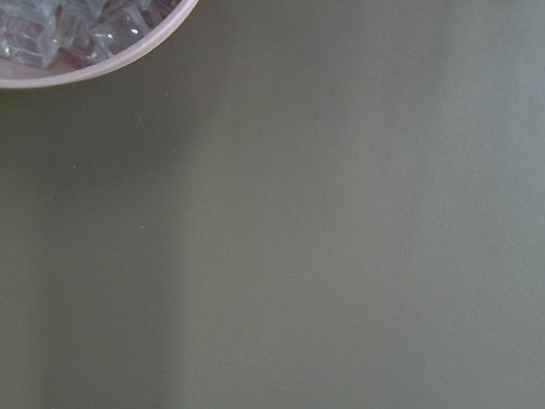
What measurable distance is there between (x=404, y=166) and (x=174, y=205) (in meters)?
0.156

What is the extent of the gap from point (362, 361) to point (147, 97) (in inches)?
9.07

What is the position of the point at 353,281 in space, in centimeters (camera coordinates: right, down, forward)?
(5.6, 5.3, 32.2)

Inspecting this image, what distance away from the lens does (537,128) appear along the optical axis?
31.4 cm

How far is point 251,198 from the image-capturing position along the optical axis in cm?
31.3

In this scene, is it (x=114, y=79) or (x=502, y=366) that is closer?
(x=114, y=79)

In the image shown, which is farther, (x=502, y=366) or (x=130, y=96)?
(x=502, y=366)

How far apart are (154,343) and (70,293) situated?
0.212ft

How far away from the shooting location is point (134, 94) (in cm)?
30.4

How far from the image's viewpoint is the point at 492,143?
1.030 ft

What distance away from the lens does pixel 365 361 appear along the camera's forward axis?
1.077ft

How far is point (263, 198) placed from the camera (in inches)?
12.35

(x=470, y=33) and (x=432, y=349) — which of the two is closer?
(x=470, y=33)

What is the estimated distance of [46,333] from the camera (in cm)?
31.9

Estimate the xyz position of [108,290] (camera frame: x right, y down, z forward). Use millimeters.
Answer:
(-109, 57, 317)

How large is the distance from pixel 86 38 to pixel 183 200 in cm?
11.3

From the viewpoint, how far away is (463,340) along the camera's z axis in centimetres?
32.9

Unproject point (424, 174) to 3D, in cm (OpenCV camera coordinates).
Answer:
(10.3, -2.1, 31.5)

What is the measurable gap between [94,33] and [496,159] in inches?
10.30

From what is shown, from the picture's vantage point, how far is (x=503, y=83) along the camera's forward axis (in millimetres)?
310

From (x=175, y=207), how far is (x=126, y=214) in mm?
32
